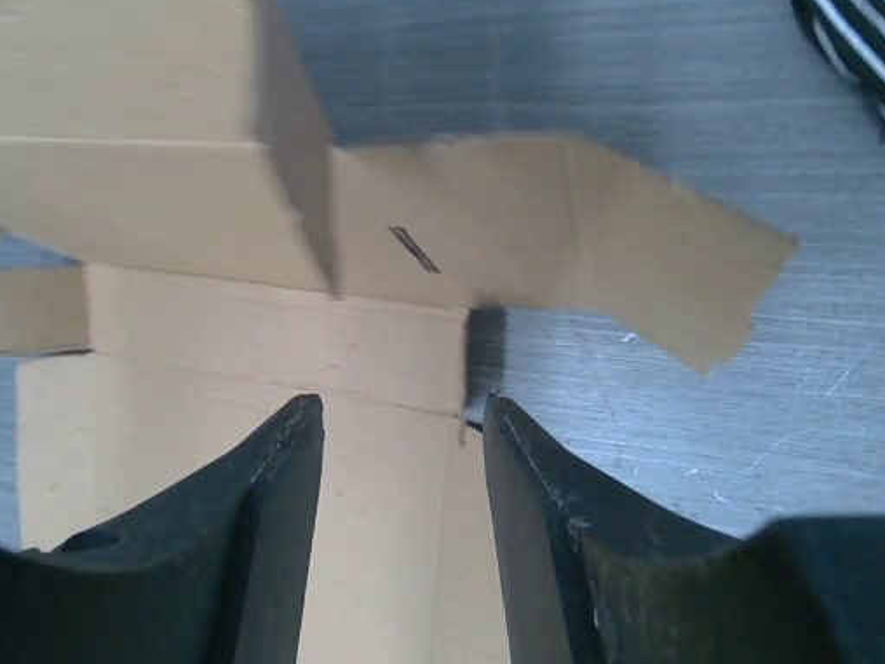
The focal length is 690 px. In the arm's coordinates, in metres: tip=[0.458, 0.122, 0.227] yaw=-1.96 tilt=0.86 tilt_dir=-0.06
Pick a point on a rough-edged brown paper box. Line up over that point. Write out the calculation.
Rough-edged brown paper box: pixel (115, 110)
Spot straight below the gripper: (549, 330)
Error right in the picture ≈ -0.090 m
Error up in the picture ≈ 0.074 m
Picture right, in the arm's axes = (cos(yaw), sin(yaw)) = (cos(-1.96), sin(-1.96)) = (-0.379, -0.925)
Picture up, in the arm's axes = (-sin(yaw), cos(yaw)) = (0.925, -0.379)
Move = error right × picture right + error up × picture up = -0.090 × (-0.379, -0.925) + 0.074 × (0.925, -0.379) = (0.103, 0.055) m
Goal = tip + move = (0.458, 0.122) + (0.103, 0.055) = (0.561, 0.177) m
Length of the move = √(0.103² + 0.055²) = 0.117 m
Lined up before the move (within 0.02 m)? 0.117 ≥ 0.02, so no
